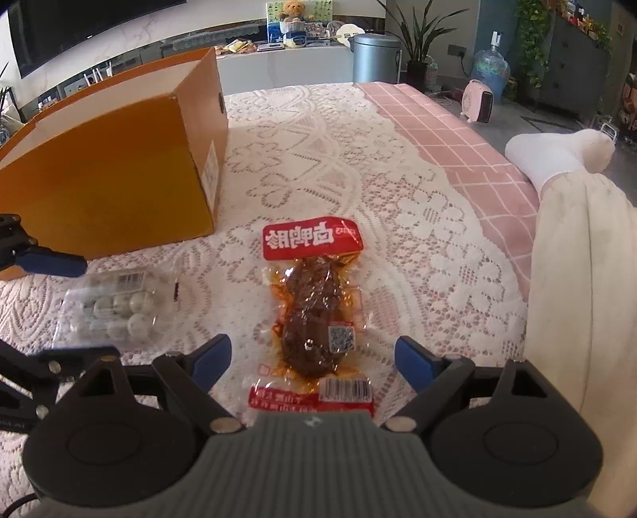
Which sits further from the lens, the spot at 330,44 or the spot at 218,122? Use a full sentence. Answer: Comparing the spot at 218,122 with the spot at 330,44, the object at greater depth is the spot at 330,44.
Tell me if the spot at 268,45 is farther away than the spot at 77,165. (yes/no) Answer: yes
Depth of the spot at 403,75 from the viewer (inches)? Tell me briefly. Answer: The spot at 403,75 sits 61.5 inches from the camera.
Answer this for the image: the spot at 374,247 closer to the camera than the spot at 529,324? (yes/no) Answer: no
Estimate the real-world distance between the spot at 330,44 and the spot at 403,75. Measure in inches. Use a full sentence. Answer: The spot at 330,44 and the spot at 403,75 are 21.8 inches apart.
